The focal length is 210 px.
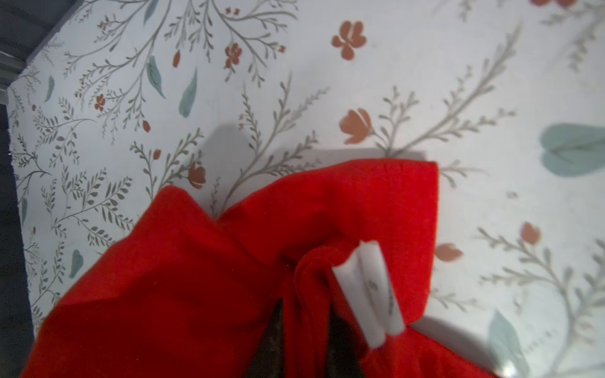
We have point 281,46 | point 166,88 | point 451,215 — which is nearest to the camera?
point 451,215

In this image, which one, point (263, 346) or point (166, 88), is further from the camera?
point (166, 88)

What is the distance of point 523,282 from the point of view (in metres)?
0.08

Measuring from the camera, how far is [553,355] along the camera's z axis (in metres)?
0.08

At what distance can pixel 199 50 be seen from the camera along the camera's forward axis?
0.453ft

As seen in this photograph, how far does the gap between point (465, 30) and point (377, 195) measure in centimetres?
7.2

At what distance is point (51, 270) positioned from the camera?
0.22m

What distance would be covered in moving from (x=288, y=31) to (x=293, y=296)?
125mm

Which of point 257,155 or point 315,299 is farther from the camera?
point 257,155

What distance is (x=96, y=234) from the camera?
0.612 feet

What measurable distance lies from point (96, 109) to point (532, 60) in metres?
0.28

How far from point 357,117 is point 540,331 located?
0.342 ft

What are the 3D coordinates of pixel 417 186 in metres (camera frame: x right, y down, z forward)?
(0.045, -0.001, 0.084)

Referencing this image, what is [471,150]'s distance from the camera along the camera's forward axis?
8.5 cm

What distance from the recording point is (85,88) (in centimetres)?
19.0

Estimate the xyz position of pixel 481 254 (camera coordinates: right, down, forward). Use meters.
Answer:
(0.071, 0.024, 0.084)

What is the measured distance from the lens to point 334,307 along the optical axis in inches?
3.03
